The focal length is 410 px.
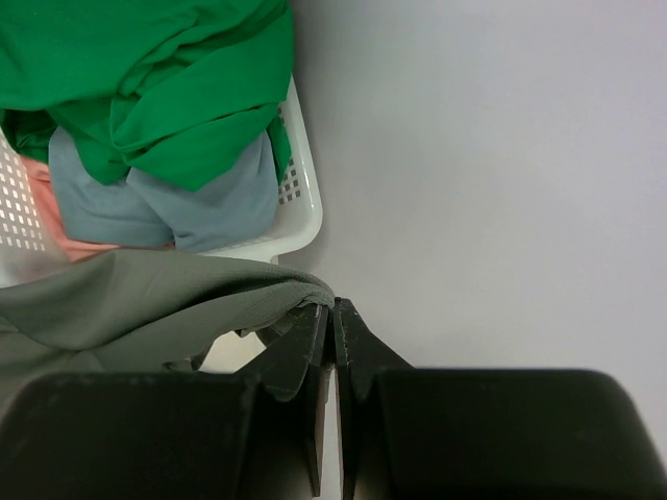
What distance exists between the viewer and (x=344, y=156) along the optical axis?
379 mm

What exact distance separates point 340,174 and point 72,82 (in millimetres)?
220

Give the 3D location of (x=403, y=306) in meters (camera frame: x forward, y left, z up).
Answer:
(0.327, -0.059, -0.046)

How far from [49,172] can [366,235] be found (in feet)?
0.895

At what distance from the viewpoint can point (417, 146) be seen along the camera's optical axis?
30.0 cm

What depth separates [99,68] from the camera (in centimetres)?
28.0

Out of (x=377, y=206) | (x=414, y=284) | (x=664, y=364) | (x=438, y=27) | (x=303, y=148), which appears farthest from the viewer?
(x=303, y=148)

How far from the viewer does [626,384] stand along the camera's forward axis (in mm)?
33

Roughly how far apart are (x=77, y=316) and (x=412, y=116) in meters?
0.266

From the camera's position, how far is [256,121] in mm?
331

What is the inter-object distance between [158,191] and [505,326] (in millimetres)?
276

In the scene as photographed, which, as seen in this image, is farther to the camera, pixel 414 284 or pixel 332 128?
pixel 332 128

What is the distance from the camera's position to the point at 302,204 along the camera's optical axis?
1.287 ft

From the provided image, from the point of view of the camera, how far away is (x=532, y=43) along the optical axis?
219 mm

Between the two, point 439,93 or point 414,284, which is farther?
point 414,284

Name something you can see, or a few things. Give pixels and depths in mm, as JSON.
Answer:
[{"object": "white plastic basket", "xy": [302, 197], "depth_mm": 393}, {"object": "pink cloth", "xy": [63, 233], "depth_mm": 353}]

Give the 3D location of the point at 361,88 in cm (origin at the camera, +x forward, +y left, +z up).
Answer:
(35.0, -2.7, 13.7)

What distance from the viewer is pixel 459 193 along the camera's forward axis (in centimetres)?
27.0
